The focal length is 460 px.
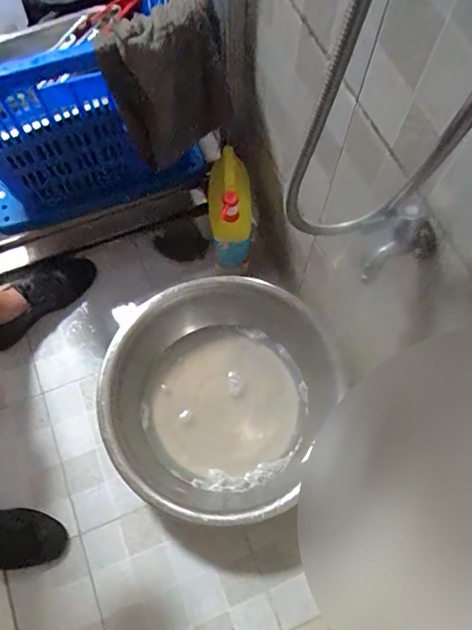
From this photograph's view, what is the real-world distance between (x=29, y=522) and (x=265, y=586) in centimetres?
46.9

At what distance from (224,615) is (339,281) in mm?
656

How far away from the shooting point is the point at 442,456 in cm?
81.0

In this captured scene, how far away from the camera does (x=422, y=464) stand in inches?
32.70

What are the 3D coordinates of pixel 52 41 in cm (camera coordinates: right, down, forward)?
(-30.7, -45.6, 77.8)

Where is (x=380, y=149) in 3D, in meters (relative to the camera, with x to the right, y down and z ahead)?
(0.161, -0.185, 0.519)

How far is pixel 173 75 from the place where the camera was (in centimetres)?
66.4

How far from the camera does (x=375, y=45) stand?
47.2 centimetres

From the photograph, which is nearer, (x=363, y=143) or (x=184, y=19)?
(x=363, y=143)

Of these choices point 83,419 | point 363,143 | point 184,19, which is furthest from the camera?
point 83,419

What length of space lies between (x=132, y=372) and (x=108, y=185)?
1.296 ft

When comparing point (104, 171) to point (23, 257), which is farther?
point (23, 257)

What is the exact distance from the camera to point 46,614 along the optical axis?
2.791ft

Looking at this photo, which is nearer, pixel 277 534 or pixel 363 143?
pixel 363 143

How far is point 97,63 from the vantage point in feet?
2.282

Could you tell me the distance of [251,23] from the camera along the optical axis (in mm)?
693

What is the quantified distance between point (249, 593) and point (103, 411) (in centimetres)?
43.6

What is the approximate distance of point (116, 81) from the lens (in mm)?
705

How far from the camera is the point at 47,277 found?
104.7cm

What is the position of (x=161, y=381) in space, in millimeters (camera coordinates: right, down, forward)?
(-159, 142, 991)

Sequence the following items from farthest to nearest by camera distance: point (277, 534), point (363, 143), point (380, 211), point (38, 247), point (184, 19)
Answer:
point (38, 247)
point (277, 534)
point (184, 19)
point (363, 143)
point (380, 211)

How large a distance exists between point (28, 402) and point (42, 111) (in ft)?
1.927

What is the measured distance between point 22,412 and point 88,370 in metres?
0.165
